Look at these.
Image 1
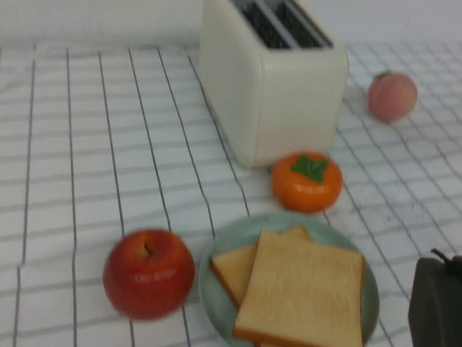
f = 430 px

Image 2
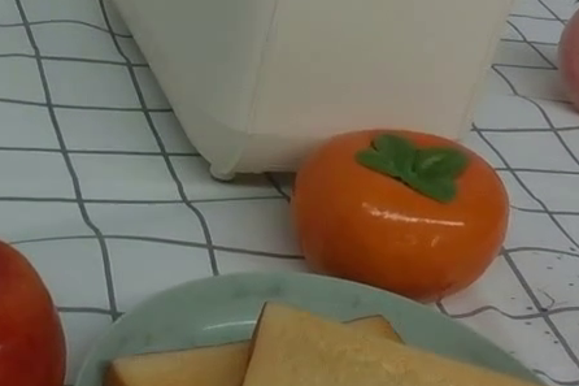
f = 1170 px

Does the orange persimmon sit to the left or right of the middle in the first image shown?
right
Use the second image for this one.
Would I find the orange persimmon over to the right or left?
right
